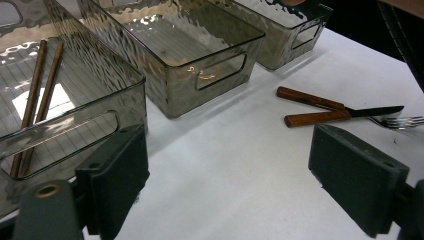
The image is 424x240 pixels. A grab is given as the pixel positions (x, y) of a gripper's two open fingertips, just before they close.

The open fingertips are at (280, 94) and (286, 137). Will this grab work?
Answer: No

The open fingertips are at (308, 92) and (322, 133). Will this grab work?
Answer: Yes

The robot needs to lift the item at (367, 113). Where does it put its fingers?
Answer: [[338, 99], [351, 132]]

